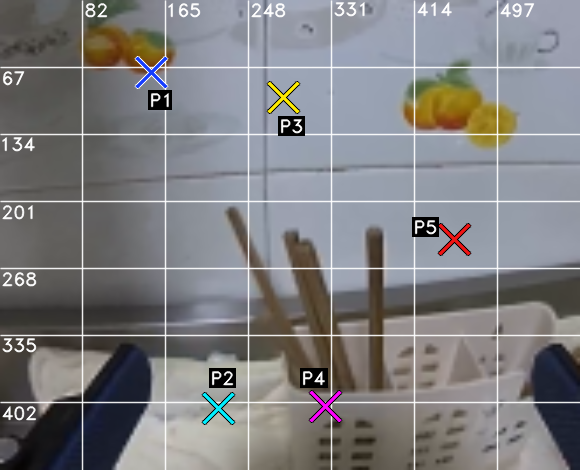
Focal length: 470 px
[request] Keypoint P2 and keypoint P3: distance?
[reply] 25.0 cm
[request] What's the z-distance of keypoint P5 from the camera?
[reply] 38.6 cm
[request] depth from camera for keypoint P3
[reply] 31.3 cm
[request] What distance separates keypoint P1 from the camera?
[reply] 29.3 cm
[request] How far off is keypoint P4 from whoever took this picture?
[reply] 26.3 cm
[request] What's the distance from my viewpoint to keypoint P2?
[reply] 36.9 cm
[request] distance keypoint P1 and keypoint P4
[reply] 23.8 cm
